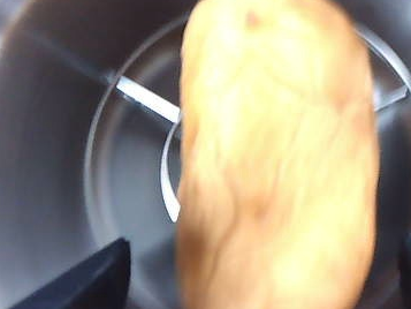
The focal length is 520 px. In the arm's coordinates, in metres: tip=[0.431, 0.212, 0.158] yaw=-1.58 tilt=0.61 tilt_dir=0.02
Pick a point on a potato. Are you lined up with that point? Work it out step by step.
Potato: at (276, 202)
Spot straight below the gripper: (267, 254)
Gap right in the image ≈ 0.002 m
Gap up in the image ≈ 0.010 m
Image right, in the arm's axes = (cos(yaw), sin(yaw)) = (cos(-1.58), sin(-1.58)) = (-0.009, -1.000)
Image up, in the arm's axes = (-sin(yaw), cos(yaw)) = (1.000, -0.009)
Move = gap right × image right + gap up × image up = 0.002 × (-0.009, -1.000) + 0.010 × (1.000, -0.009) = (0.010, -0.002) m
Target = tip + move = (0.431, 0.212) + (0.010, -0.002) = (0.441, 0.210) m
Length of the move = √(0.010² + (-0.002)²) = 0.010 m
Lined up (within 0.02 m)? 0.010 < 0.02, so yes
